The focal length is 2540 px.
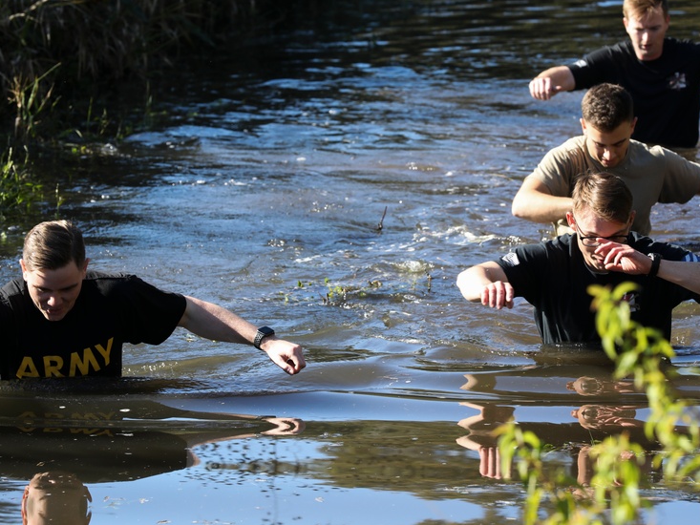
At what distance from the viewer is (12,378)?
11808 millimetres

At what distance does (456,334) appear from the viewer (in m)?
14.1

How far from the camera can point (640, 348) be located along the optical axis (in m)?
4.71

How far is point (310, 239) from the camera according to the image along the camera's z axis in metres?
18.3

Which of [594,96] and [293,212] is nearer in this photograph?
[594,96]

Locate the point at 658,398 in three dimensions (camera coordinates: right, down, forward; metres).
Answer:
(0.58, 0.26, 4.81)

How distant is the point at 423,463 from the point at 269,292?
6.43 metres

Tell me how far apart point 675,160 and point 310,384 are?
3460mm

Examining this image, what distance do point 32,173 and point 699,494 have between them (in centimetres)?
1372

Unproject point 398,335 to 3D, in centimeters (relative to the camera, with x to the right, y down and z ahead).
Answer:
(27, 40, 1409)

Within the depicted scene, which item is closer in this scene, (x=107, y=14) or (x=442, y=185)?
(x=442, y=185)

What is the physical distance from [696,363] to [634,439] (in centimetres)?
246

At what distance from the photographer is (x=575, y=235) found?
1193 cm

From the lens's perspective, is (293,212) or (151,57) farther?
(151,57)

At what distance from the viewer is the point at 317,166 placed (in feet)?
73.5

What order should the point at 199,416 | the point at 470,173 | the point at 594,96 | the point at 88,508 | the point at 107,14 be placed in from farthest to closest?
the point at 107,14
the point at 470,173
the point at 594,96
the point at 199,416
the point at 88,508

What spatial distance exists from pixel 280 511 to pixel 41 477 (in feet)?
3.73

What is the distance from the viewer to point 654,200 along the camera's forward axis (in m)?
14.8

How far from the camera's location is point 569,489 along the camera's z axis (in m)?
8.65

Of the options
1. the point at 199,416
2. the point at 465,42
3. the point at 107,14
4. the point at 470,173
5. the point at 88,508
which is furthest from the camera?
the point at 465,42

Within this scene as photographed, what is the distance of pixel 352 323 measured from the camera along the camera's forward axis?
14.7m

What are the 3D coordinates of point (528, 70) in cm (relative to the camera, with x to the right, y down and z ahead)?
(209, -225, 2973)

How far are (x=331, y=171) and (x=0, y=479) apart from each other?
12.7 m
